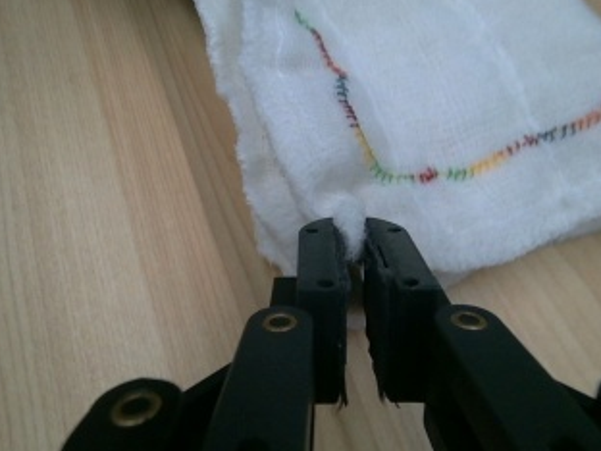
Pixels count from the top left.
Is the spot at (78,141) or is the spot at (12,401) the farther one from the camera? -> the spot at (78,141)
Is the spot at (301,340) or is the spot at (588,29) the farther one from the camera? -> the spot at (588,29)
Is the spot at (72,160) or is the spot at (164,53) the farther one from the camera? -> the spot at (164,53)
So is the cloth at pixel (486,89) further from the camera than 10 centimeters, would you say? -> yes
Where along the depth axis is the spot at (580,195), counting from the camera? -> ~12.8 centimeters
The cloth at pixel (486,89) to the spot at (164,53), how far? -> ~11.7 centimeters
